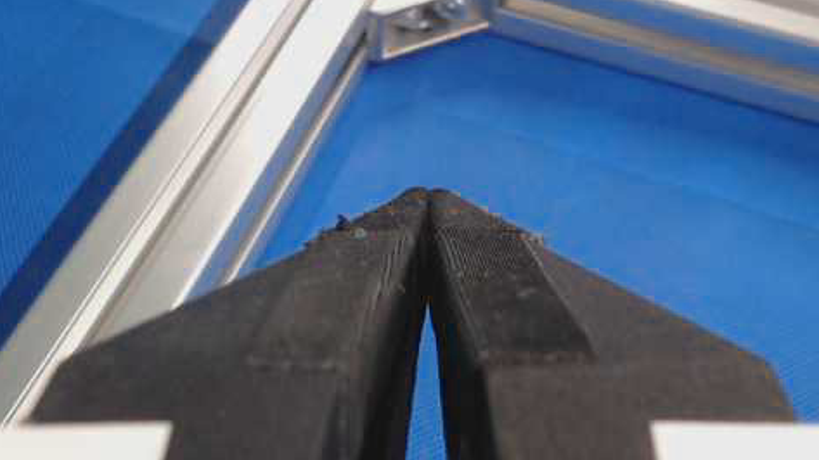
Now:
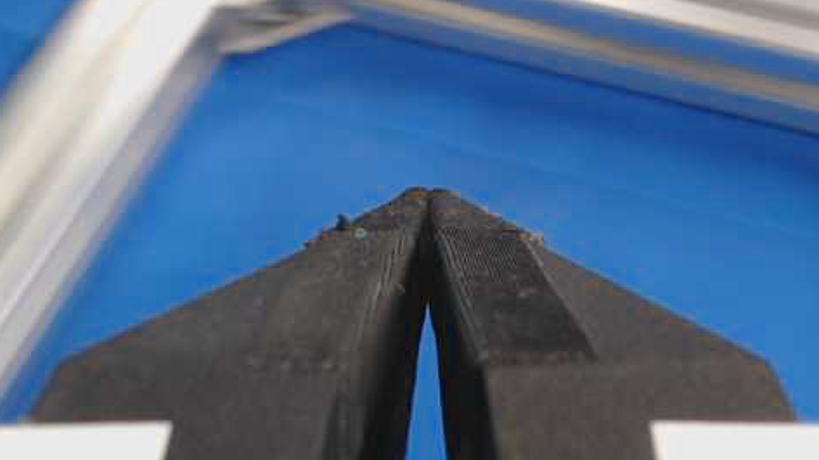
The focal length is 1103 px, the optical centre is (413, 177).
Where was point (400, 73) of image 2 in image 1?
[540, 81]
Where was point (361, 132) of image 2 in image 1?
[501, 139]
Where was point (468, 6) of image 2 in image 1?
[609, 16]
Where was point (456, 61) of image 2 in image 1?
[594, 70]
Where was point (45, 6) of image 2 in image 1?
[194, 5]
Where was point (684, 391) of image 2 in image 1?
on the gripper
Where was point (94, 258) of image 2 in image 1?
[245, 256]
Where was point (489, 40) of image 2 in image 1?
[629, 51]
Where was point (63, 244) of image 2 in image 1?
[221, 242]
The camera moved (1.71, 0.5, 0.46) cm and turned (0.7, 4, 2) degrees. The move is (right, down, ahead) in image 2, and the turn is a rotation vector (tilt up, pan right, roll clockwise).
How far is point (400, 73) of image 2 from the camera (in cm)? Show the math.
Same point in image 1: (540, 81)
Lens distortion: small
With the camera's turn undone = (540, 81) rotated by (-0.7, -4, -2) degrees = (459, 92)
Parallax in x = 459 - 400 = 59 px
Pixels from centre = 459 - 413 = 46 px
Depth = (focal length * move right - pixels from centre * move ahead) / parallax = (1103 * 1.71 - 46 * 0.46) / 59 = (1886.13 - 21.16) / 59 = 1864.97 / 59 = 31.6 cm
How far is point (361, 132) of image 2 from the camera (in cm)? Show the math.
Same point in image 1: (501, 139)
Lens distortion: small
With the camera's turn undone = (501, 139) rotated by (-0.7, -4, -2) degrees = (423, 151)
Parallax in x = 423 - 361 = 62 px
Pixels from centre = 423 - 413 = 10 px
Depth = (focal length * move right - pixels from centre * move ahead) / parallax = (1103 * 1.71 - 10 * 0.46) / 62 = (1886.13 - 4.6) / 62 = 1881.53 / 62 = 30.3 cm
